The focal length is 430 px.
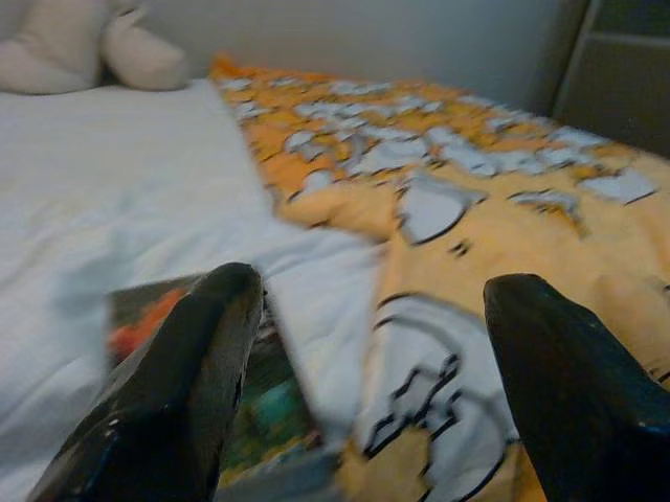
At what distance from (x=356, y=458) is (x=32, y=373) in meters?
0.26

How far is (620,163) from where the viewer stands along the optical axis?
0.83 meters

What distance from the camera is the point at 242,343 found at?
9.0 centimetres

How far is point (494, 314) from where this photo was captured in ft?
0.33

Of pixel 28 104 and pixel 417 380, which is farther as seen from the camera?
pixel 28 104

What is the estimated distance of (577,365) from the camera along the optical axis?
6.6cm

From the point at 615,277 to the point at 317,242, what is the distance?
12.89 inches

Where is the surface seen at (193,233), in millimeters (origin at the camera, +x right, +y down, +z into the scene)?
(-165, -22, 486)

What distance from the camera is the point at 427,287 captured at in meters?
0.42

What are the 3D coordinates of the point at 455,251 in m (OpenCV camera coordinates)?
(0.126, -0.001, 0.458)

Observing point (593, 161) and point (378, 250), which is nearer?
point (378, 250)

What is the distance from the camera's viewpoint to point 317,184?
25.03 inches

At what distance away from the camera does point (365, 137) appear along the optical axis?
34.02 inches

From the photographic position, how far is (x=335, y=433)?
34.5cm

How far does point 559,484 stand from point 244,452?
26.6 cm

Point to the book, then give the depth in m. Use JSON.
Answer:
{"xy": [270, 392], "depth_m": 0.334}

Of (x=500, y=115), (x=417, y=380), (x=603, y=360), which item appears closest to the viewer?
(x=603, y=360)

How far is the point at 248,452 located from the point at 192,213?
34.5 centimetres
